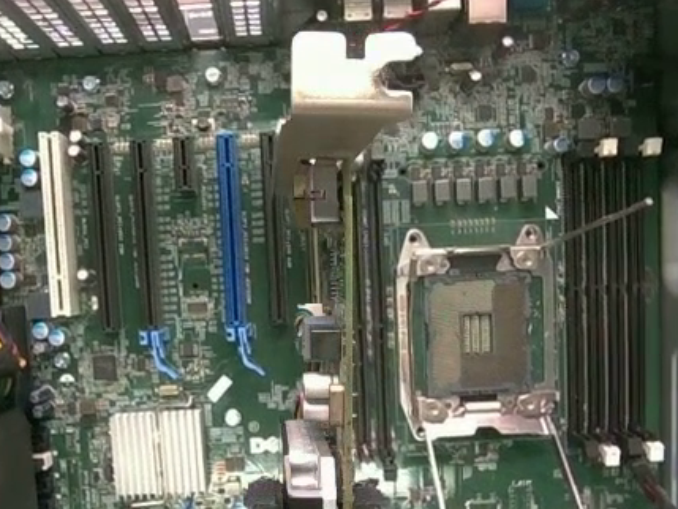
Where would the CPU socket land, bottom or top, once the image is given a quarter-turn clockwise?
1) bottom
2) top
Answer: 1
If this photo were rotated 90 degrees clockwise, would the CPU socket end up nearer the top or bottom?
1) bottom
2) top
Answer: 1
